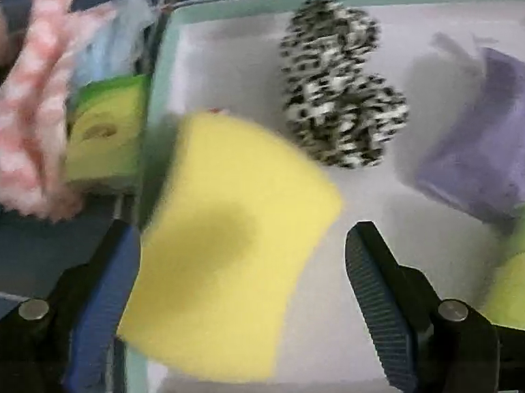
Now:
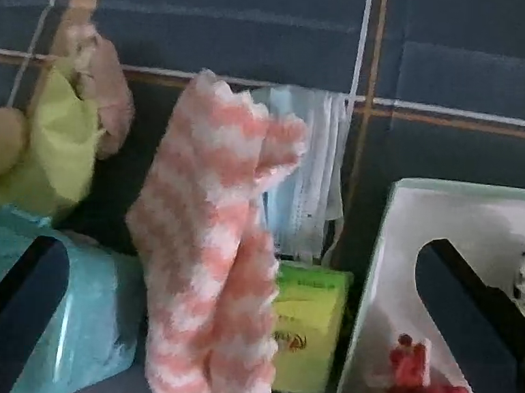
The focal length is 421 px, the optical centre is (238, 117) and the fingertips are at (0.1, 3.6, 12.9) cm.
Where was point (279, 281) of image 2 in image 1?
[94, 92]
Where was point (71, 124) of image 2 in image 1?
out of view
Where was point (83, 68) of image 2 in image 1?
out of view
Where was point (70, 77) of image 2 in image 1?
out of view
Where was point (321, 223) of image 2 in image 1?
[131, 63]
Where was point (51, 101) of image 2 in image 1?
out of view
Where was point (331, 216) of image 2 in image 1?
[137, 56]
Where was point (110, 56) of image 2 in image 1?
out of view
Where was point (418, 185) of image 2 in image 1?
[195, 14]
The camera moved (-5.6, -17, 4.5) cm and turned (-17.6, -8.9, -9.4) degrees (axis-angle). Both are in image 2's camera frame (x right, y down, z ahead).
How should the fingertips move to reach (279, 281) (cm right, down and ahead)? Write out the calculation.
Same point in image 1: (94, 92)
Lens distortion: small
With the camera's turn undone = (94, 92) rotated by (17.6, 8.9, 9.4) degrees = (173, -60)
Parallax in y = -60 − 281 = -341 px
Pixels from centre = -60 − 117 = -177 px
Depth = (focal length × move down − pixels from centre × move ahead) ÷ parallax = (421 × (-17) − (-177) × 4.5) ÷ (-341) = (-7157 − (-796.5)) ÷ (-341) = -6360.5 ÷ (-341) = 18.7 cm
Right of the camera ≈ 2.0 cm
Down from the camera ≈ 7.7 cm
Offset = (right, down, depth) − fingertips = (2.0, 7.7, 18.7) − (0.1, 3.6, 12.9) = (1.9, 4.1, 5.8) cm
Between the fingers? no
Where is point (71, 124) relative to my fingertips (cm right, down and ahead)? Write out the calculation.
Same point in image 1: out of view, so can't triangulate
Depth ≈ 20.9 cm
Right of the camera ≈ -8.8 cm
Down from the camera ≈ 0.4 cm
Offset = (right, down, depth) − fingertips = (-8.8, 0.4, 20.9) − (0.1, 3.6, 12.9) = (-8.9, -3.2, 8.0) cm
Between the fingers? no
